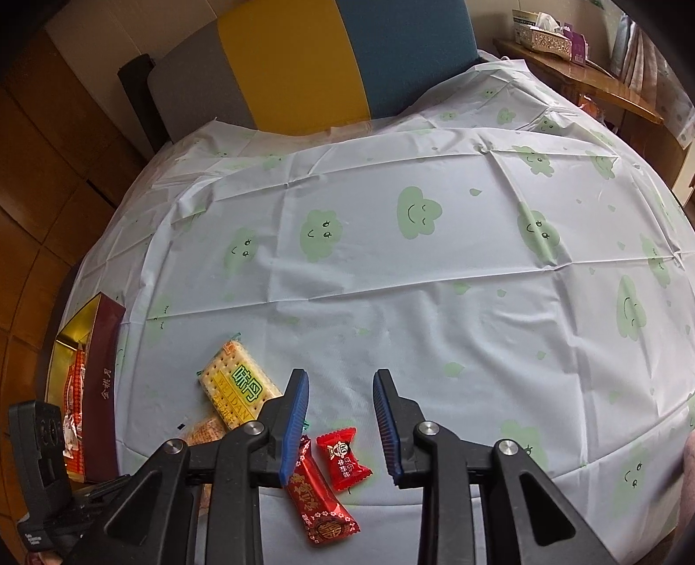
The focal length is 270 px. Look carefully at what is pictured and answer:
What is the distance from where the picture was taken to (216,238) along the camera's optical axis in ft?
1.021

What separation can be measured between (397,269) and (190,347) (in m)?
0.219

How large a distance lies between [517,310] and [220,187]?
41.3cm

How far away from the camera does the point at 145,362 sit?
0.245 metres

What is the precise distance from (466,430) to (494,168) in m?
0.272

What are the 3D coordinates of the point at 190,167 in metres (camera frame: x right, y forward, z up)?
(-0.355, 0.505, 0.272)

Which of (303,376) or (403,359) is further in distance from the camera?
(403,359)

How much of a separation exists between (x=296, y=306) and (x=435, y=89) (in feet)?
2.476

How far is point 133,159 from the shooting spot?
103.3cm

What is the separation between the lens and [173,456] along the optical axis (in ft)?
0.176

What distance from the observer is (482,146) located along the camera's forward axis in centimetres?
28.1

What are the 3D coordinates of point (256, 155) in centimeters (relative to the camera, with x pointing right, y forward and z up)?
(-24.1, 64.3, 34.8)

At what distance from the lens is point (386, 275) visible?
22.8cm

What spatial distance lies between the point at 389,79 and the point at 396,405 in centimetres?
85.9

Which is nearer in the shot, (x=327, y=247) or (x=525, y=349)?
(x=525, y=349)

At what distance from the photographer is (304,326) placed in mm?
222

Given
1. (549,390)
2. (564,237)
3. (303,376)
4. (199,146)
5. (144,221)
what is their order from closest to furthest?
(303,376)
(549,390)
(564,237)
(144,221)
(199,146)

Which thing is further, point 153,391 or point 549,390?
point 153,391

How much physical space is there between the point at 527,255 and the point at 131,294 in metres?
0.507

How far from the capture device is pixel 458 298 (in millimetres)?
202

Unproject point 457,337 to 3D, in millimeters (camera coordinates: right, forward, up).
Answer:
(82, 187, -40)

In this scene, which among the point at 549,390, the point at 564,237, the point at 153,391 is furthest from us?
the point at 153,391

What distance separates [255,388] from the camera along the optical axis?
0.604 ft
